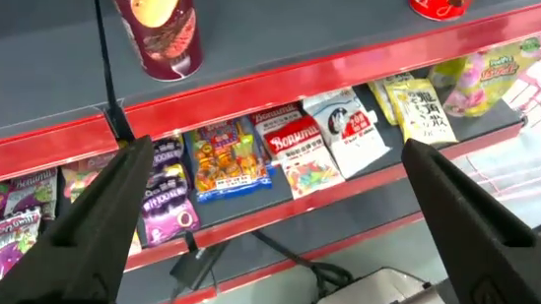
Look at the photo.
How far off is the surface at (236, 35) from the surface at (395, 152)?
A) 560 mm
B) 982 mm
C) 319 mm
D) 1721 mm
A
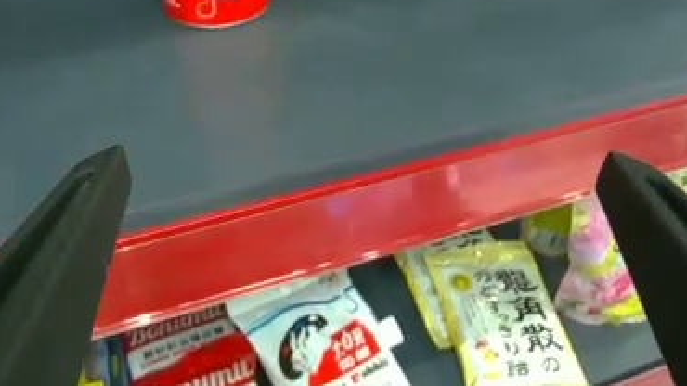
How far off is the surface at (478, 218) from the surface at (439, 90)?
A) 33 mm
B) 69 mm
B
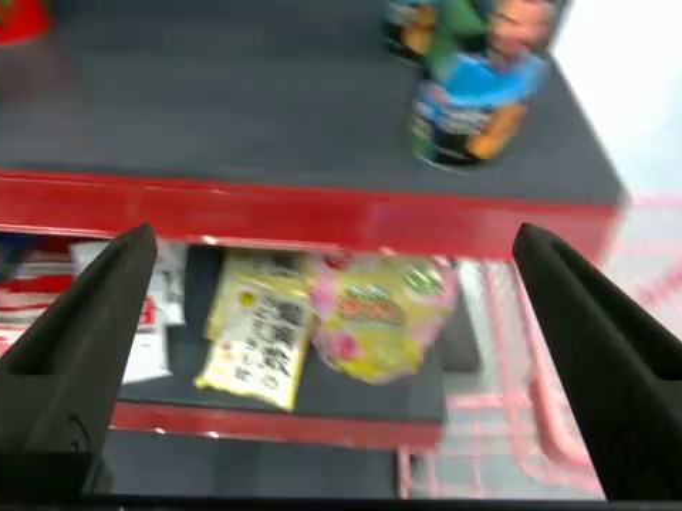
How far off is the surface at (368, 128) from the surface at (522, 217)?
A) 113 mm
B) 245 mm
A
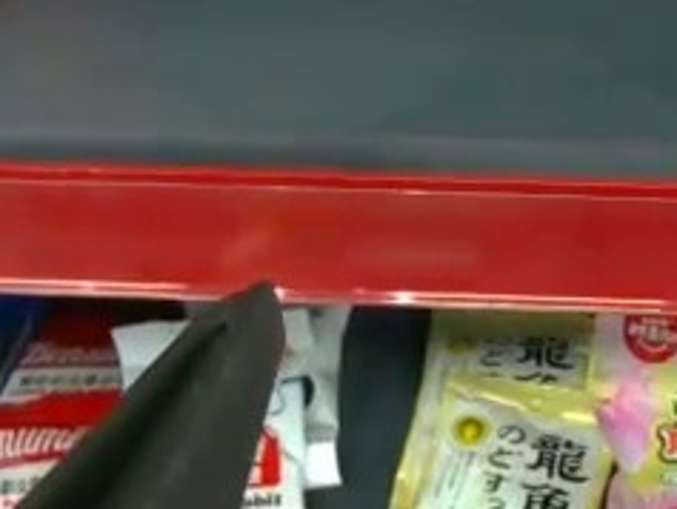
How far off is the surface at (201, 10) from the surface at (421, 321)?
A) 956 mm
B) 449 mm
B
